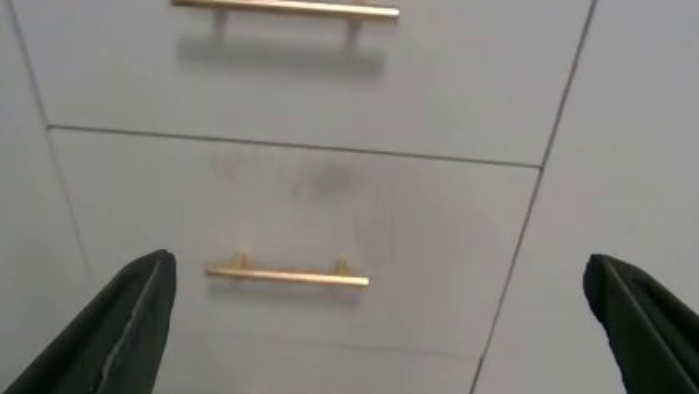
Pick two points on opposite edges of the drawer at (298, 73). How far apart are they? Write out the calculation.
Actual size ≈ 38.6 cm
Opposite edges: (35, 73), (567, 73)
Size in pixels = 567 − 35 = 532 px
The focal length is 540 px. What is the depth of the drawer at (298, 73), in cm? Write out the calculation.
Depth = focal length × actual size ÷ size in pixels = 540 × 38.6 ÷ 532 = 39.2 cm
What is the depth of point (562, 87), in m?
0.393
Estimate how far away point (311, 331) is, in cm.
57.2
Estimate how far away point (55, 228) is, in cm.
48.9
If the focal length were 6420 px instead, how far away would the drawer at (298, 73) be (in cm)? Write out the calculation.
Depth = focal length × actual size ÷ size in pixels = 6420 × 38.6 ÷ 532 = 465.8 cm
